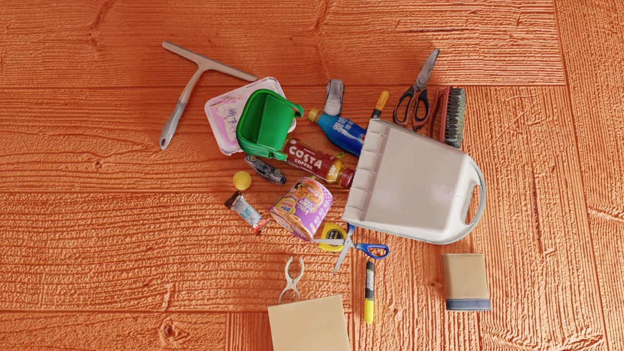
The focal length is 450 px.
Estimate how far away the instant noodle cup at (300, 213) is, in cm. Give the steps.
Edges: (320, 183), (286, 229)
Actual span ~ 11.7 cm
Span in pixels = sqrt((320 - 286)**2 + (229 - 183)**2) = 57 px
Depth = focal length * actual span / span in pixels = 450 * 11.7 / 57 = 92.4 cm
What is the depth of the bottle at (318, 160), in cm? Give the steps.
Edges: (282, 147), (352, 180)
Actual span ~ 16.3 cm
Span in pixels = sqrt((352 - 282)**2 + (180 - 147)**2) = 77 px
Depth = focal length * actual span / span in pixels = 450 * 16.3 / 77 = 95.3 cm
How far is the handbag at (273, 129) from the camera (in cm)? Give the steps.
Edges: (278, 94), (255, 156)
Actual span ~ 13.6 cm
Span in pixels = sqrt((278 - 255)**2 + (156 - 94)**2) = 66 px
Depth = focal length * actual span / span in pixels = 450 * 13.6 / 66 = 92.7 cm
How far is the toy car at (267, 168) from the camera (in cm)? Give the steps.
Edges: (244, 158), (285, 181)
Actual span ~ 10.2 cm
Span in pixels = sqrt((285 - 244)**2 + (181 - 158)**2) = 47 px
Depth = focal length * actual span / span in pixels = 450 * 10.2 / 47 = 97.7 cm
